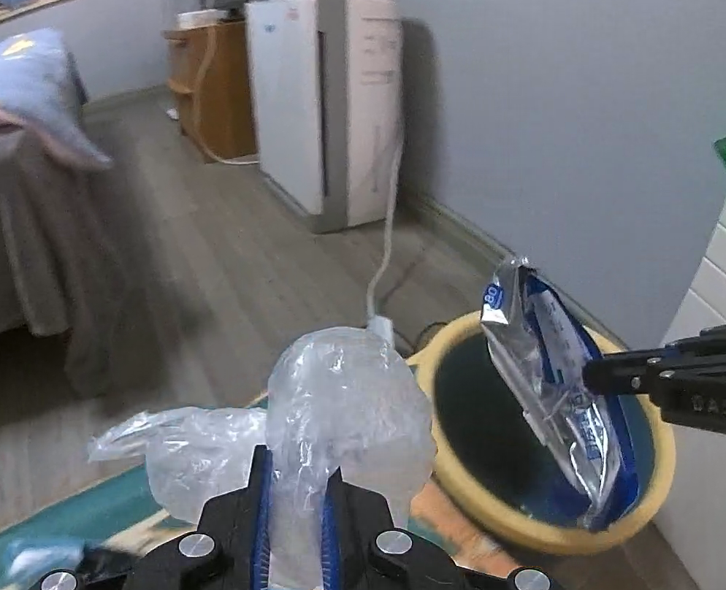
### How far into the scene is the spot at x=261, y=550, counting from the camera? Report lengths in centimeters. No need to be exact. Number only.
8

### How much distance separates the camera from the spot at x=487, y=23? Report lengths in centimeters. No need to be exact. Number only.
76

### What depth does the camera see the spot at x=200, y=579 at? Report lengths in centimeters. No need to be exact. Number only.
6

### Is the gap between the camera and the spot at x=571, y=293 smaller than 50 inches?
yes

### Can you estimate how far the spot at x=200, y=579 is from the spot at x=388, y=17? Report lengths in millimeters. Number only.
1042

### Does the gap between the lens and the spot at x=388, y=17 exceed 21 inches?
yes

